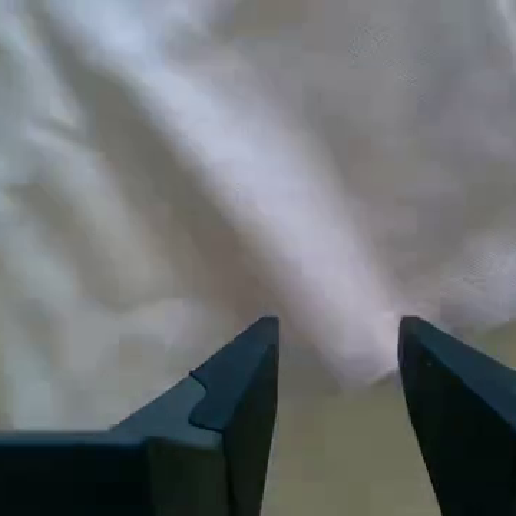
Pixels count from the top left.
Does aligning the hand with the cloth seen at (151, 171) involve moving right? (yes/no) no
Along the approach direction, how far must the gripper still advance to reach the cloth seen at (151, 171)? Still 66 millimetres.
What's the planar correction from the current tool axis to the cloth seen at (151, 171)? Go 63 millimetres to the left and 27 millimetres up.
